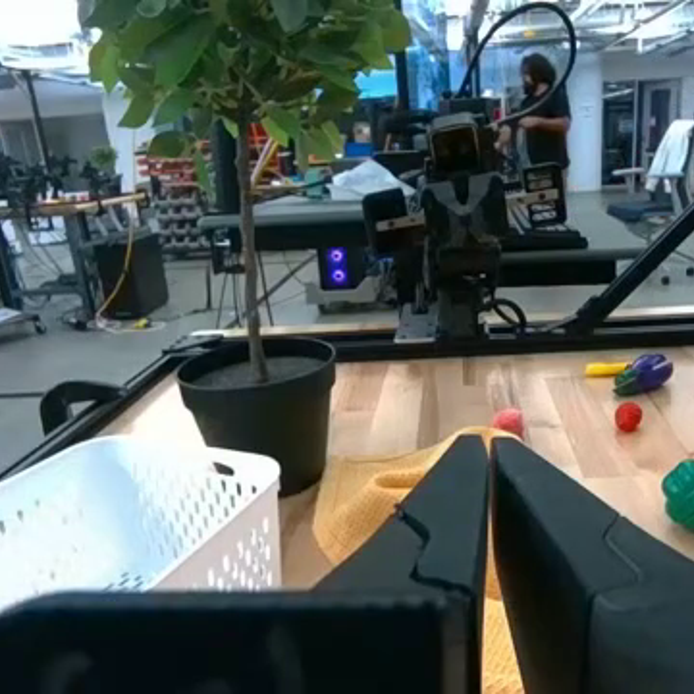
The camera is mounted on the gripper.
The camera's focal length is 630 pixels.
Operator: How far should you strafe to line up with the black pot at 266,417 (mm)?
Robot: 133 millimetres left.
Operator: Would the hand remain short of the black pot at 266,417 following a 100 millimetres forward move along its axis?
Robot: Yes.
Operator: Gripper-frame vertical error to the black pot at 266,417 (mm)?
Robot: 150 millimetres down.
